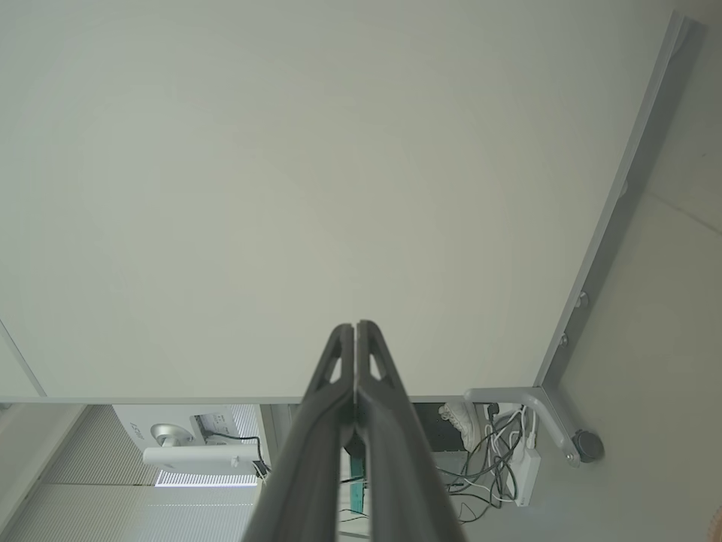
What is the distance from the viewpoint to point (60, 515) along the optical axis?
2220 mm

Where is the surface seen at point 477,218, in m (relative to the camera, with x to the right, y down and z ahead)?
(0.212, -0.094, 0.686)

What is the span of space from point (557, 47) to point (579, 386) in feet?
2.321

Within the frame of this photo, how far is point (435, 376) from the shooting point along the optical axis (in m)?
0.868

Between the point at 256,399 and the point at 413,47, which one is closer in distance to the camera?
the point at 413,47

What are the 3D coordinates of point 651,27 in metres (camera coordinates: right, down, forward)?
(0.426, -0.357, 0.558)

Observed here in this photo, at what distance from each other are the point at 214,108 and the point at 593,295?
0.839m

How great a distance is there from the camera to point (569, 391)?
89.3cm

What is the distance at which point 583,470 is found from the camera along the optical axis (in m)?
0.821

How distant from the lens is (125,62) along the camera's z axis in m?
0.538

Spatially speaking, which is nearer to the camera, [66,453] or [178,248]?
[178,248]

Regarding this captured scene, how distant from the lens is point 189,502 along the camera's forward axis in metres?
2.565

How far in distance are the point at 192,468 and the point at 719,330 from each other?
148.6 centimetres

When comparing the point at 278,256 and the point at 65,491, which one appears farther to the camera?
the point at 65,491

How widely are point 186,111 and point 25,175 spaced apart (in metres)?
0.301

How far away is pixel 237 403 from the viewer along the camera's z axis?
34.65 inches

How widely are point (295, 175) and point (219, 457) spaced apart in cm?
103.4

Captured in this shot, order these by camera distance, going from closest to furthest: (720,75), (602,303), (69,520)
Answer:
(720,75), (602,303), (69,520)

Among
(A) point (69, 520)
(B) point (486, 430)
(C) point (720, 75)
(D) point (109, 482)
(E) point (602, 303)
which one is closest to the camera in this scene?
(C) point (720, 75)

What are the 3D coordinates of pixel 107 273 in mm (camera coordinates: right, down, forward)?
(-487, 5, 691)

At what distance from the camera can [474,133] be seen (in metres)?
0.617

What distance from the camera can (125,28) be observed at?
20.41 inches

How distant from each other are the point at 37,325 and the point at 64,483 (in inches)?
104.56
